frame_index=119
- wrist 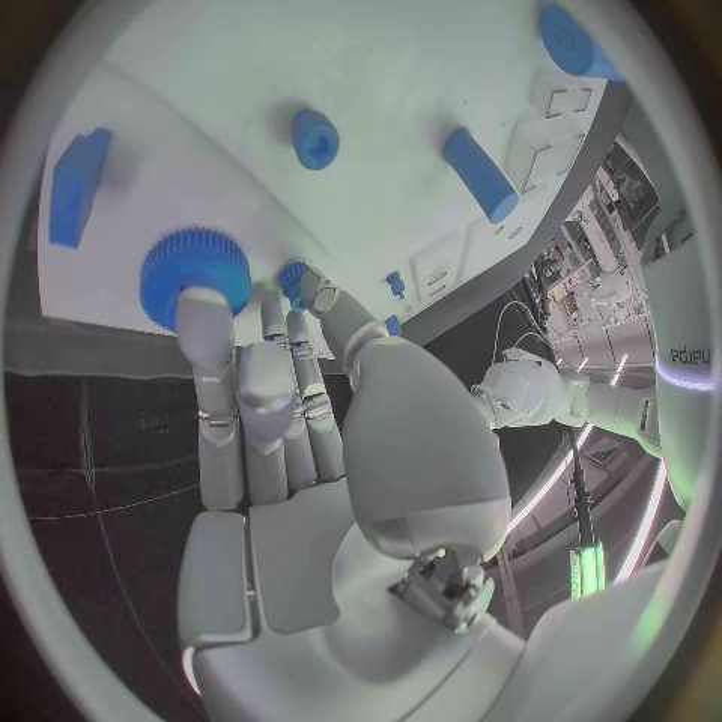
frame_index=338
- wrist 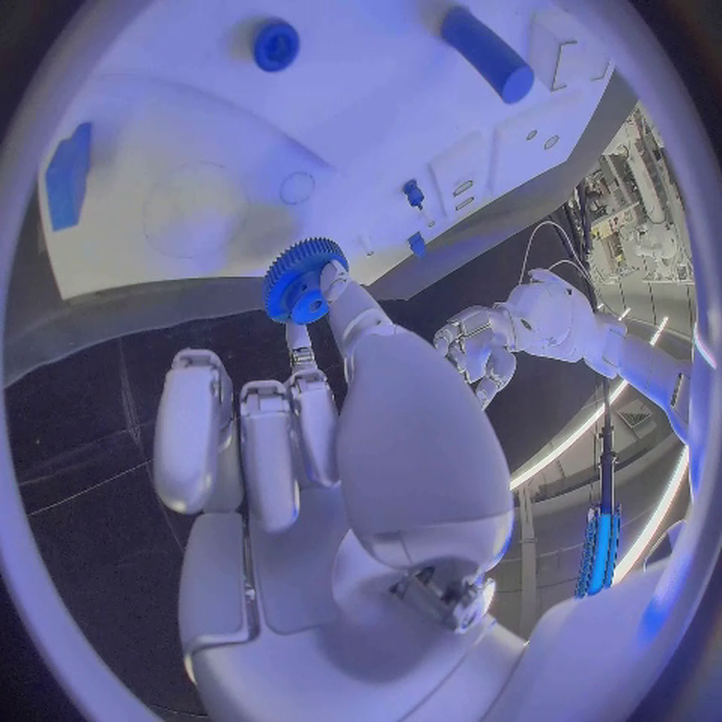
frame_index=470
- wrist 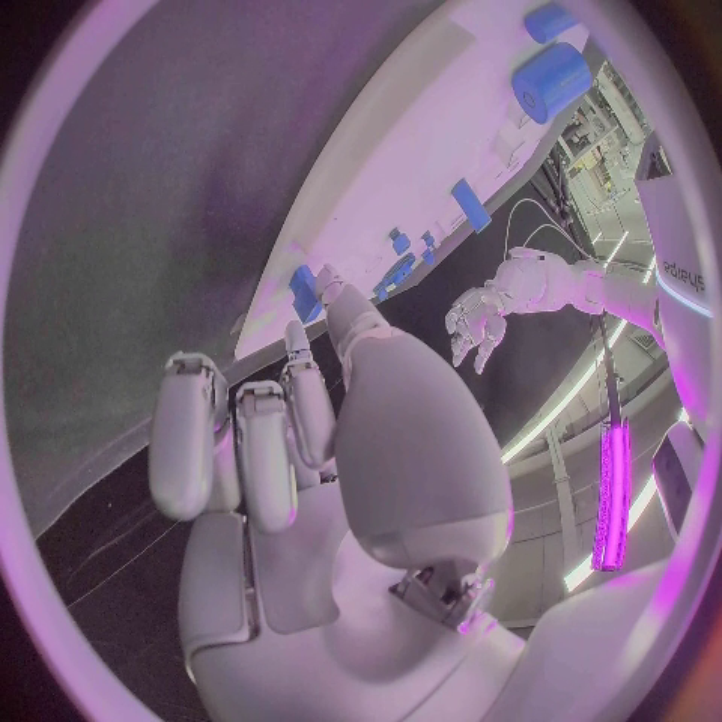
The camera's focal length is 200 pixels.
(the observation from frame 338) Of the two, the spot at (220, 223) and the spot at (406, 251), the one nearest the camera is the spot at (220, 223).
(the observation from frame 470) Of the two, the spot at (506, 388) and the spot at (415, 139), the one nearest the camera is the spot at (415, 139).
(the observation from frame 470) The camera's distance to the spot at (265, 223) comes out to 8.1 cm.
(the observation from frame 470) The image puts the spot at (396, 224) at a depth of 13.7 cm.
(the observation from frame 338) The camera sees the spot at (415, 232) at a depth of 24.8 cm.
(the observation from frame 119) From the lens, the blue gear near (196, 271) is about 6.8 cm away.
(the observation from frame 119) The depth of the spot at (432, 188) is 9.6 cm.
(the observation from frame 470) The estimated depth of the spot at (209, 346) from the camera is 12.6 cm.
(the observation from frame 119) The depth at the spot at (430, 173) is 8.5 cm.
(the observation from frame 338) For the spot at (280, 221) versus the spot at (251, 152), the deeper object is the spot at (280, 221).
